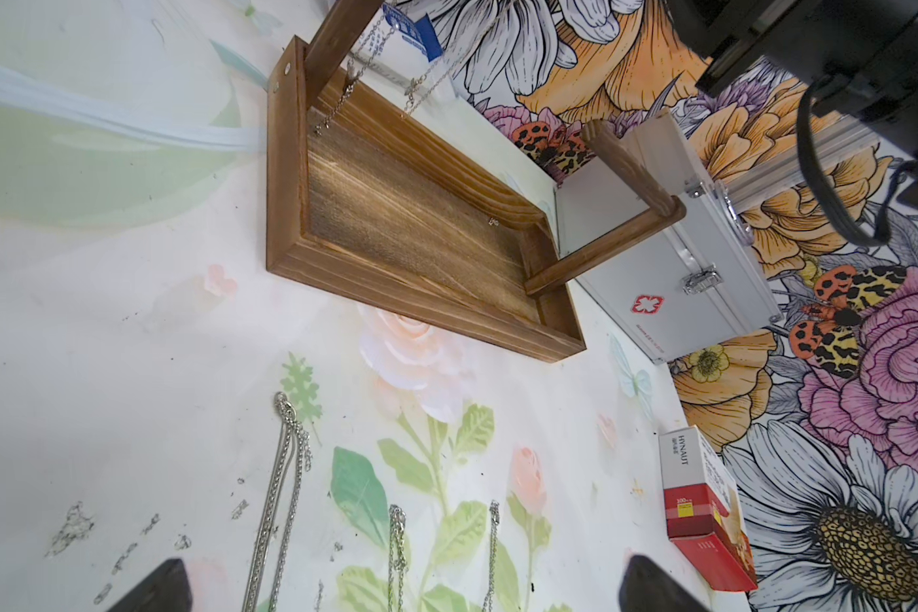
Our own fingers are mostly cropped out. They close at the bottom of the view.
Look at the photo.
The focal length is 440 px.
**Question:** Tell me the sideways offset of the wooden rod at (649, 222) relative to the end effector.
**Answer:** Right: 202 millimetres.

**Question:** What distance along the pointing axis separates the jaws from the wooden rod at (649, 222)?
**Answer:** Around 311 millimetres.

**Question:** left/right + up/down from the gripper's centerline to the brown wooden jewelry display stand at (396, 227)
**Answer:** Left: 11 millimetres and up: 5 millimetres.

**Question:** How far into the scene is the brown wooden jewelry display stand at (396, 227), counting from the camera?
**Answer:** Around 340 millimetres.

